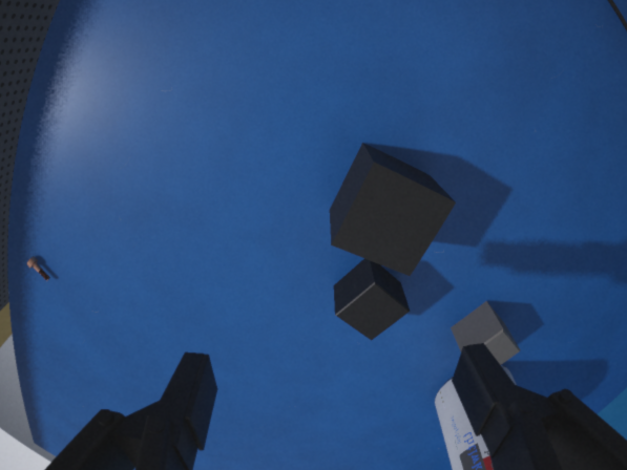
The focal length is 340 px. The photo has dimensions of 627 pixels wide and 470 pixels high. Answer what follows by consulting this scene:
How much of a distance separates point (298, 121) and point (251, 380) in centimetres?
20.4

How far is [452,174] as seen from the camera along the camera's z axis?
0.599ft

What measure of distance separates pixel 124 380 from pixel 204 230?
0.645 feet

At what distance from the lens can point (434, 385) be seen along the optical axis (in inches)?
10.37

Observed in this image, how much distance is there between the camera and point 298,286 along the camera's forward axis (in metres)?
0.22

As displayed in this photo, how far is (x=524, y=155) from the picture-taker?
0.574 ft

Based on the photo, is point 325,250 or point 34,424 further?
point 34,424

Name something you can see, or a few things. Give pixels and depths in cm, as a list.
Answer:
- block (370,299): 18.4 cm
- cube (388,211): 14.8 cm
- bolt (38,268): 21.4 cm

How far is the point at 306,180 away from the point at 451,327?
14.9 cm

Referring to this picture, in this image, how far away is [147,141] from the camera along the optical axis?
0.582 ft

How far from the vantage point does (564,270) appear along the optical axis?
21.0 cm

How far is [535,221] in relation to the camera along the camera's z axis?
0.19 metres

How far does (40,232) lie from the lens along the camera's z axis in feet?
0.68

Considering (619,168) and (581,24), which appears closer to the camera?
(581,24)

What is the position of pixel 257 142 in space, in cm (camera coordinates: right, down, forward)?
(-3.0, -5.0, 17.8)

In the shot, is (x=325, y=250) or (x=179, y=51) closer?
(x=179, y=51)

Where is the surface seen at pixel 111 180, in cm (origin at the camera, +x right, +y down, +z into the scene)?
(-12.6, -3.4, 18.8)

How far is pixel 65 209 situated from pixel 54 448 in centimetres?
52.2
